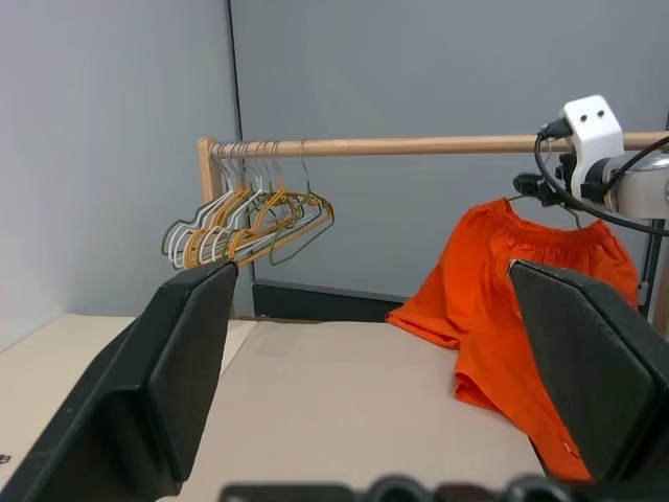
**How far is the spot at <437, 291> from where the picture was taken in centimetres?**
68.1 centimeters

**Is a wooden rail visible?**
yes

